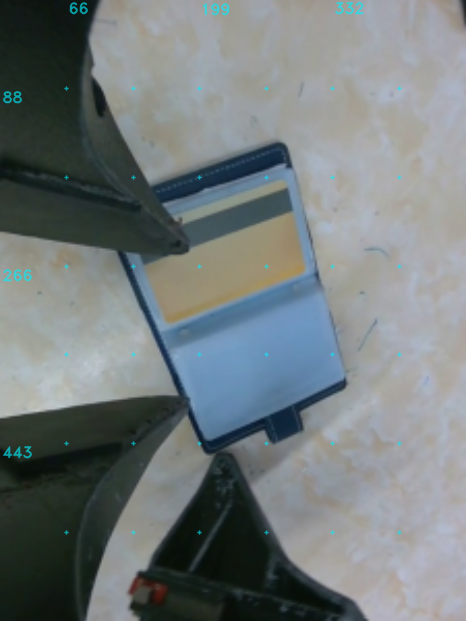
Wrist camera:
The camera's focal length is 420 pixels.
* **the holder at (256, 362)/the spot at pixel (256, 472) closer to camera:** holder at (256, 362)
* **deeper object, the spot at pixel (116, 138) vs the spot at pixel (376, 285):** spot at pixel (376, 285)
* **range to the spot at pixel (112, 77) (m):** 0.200
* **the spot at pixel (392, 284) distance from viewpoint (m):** 0.273
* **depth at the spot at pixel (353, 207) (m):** 0.252
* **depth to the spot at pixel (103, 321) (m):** 0.227
